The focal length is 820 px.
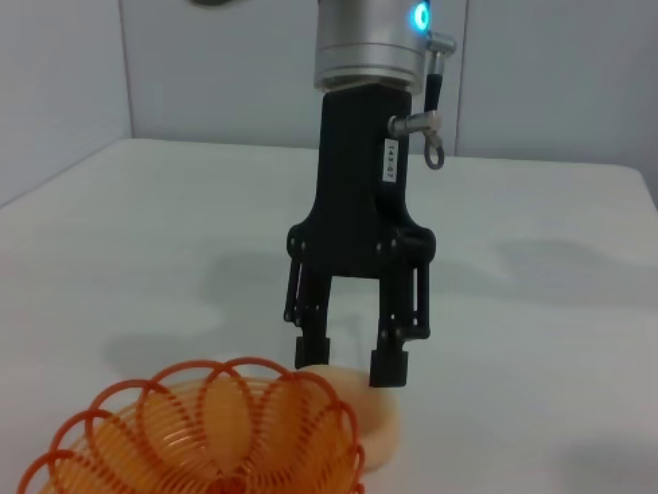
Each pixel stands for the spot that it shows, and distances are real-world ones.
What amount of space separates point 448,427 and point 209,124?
58.7cm

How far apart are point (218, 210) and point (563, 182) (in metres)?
0.346

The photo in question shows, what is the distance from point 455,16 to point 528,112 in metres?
0.127

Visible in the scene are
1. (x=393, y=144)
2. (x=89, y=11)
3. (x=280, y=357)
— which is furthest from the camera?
(x=89, y=11)

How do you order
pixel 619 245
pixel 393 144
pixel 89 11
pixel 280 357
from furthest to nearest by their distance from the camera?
pixel 89 11
pixel 619 245
pixel 280 357
pixel 393 144

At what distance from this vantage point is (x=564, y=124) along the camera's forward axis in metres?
0.886

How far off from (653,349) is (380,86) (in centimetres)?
26.6

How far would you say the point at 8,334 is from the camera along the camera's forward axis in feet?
1.733

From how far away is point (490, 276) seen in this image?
0.630m

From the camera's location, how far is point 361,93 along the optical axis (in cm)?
39.9

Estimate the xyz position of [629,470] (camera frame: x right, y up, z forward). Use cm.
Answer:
(15.0, -11.2, 42.2)

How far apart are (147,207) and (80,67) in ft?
0.638

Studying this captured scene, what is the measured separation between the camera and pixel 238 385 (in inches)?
16.55

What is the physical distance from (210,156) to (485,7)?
32.5 cm

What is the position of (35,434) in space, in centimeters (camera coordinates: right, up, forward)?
(-15.7, -10.0, 43.3)

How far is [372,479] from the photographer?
407 millimetres

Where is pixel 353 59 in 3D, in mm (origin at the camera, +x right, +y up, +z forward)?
(11, 89, 391)

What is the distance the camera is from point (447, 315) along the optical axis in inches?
22.36

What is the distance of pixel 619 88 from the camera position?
0.861m

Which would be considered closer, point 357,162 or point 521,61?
point 357,162

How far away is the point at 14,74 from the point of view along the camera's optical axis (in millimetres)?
733

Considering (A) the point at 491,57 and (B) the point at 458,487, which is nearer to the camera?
(B) the point at 458,487
